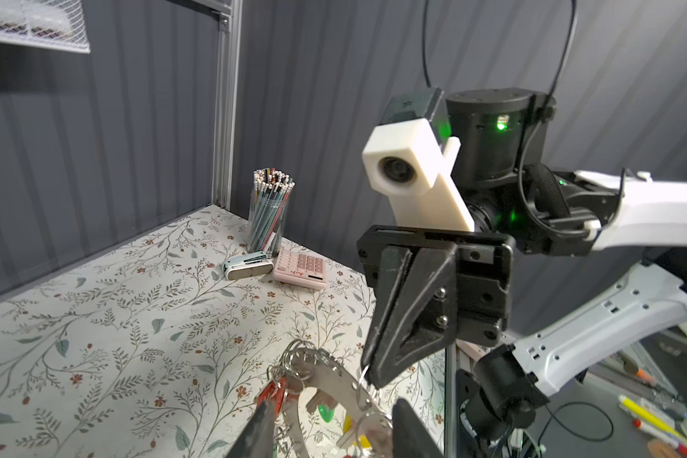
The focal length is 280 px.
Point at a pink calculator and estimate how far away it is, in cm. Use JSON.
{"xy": [299, 268], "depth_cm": 66.2}
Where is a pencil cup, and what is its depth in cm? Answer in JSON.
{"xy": [268, 208], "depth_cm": 63.1}
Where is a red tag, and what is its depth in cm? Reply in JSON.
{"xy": [273, 391], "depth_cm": 20.0}
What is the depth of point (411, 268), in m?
0.17
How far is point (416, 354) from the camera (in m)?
0.17
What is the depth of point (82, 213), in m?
0.54
